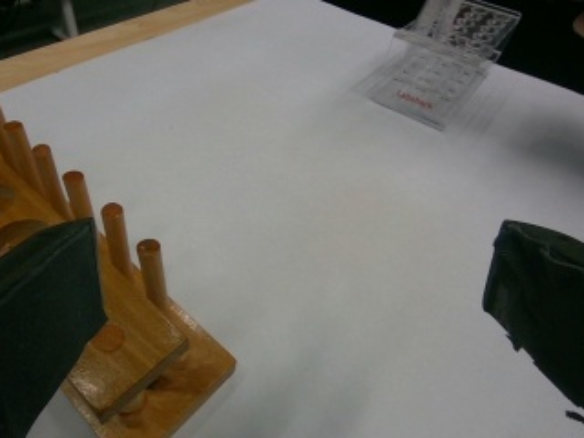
Compare the depth of the surface at 344,311 and the surface at 37,212; which is closer to the camera? surface at 37,212
Looking at this photo, would you say the surface at 460,70 is nearer to the camera than the surface at 93,367? no
Distance to the surface at 256,298 exceeds distance to the surface at 19,407 by how much? Measure in cm. Just the number. 18.3
How much distance separates the camera from the surface at 177,415? Measure in cm. Just the number. 17.5
Find the real distance, not the image one, between the surface at 37,212 and the surface at 344,311. Measure in cm. Just the number. 17.4
Based on this photo, what's the distance between the surface at 19,407 and the surface at 177,415? Measure in cm. Just the number. 13.1
Estimate the true distance between the surface at 256,298 and the surface at 93,367. Measure in cm. Just the number. 13.1
